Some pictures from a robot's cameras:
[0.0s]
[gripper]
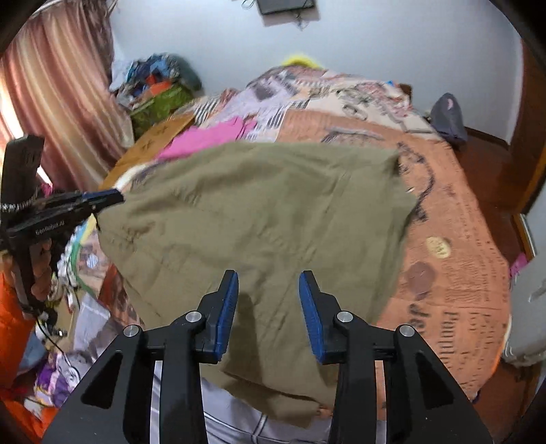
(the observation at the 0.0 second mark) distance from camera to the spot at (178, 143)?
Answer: 20.9 in
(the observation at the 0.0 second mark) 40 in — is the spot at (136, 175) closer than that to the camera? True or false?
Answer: true
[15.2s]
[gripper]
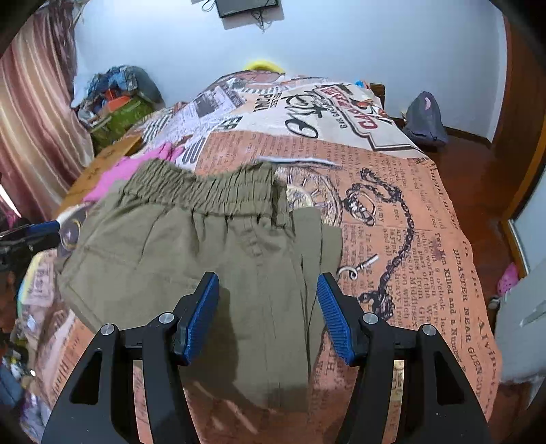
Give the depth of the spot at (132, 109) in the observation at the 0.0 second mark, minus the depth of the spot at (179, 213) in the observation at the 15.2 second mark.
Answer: 48.1 in
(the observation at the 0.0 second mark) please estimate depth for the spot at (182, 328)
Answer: 2.7 in
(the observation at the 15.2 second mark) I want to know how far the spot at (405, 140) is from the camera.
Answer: 12.1 in
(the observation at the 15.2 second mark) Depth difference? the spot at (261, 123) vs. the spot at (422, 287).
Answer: 7.0 in
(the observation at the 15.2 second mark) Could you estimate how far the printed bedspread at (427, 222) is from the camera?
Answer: 8.3 in
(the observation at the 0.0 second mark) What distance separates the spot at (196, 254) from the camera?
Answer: 7.1 in
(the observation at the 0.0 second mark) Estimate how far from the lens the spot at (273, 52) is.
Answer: 47.7 in
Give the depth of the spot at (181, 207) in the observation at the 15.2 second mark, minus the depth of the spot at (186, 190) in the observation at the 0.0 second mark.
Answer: -2.5 in
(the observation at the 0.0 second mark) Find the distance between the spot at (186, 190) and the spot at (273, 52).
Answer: 64.5 in
